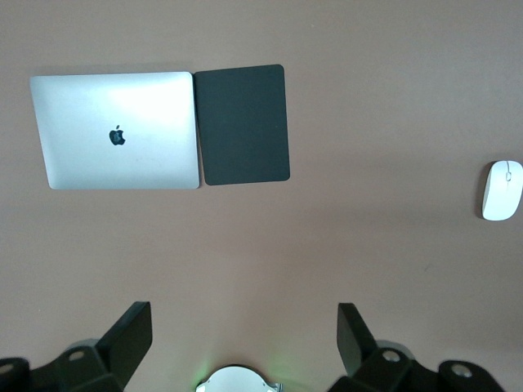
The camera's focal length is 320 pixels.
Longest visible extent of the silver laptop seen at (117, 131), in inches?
11.9

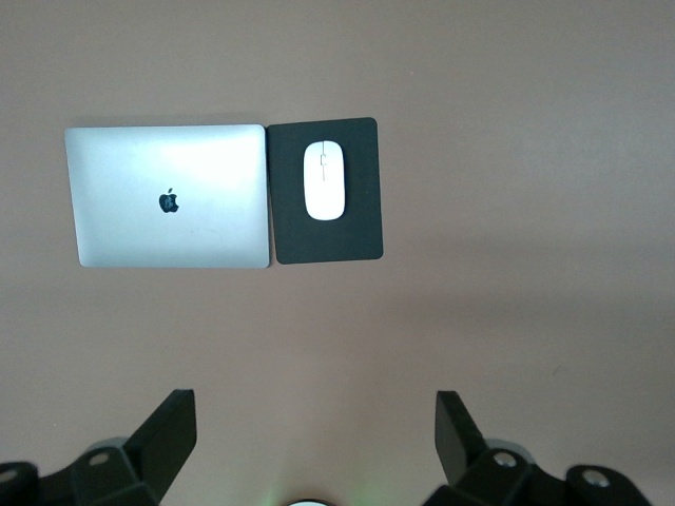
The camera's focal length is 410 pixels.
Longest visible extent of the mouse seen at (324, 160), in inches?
4.5

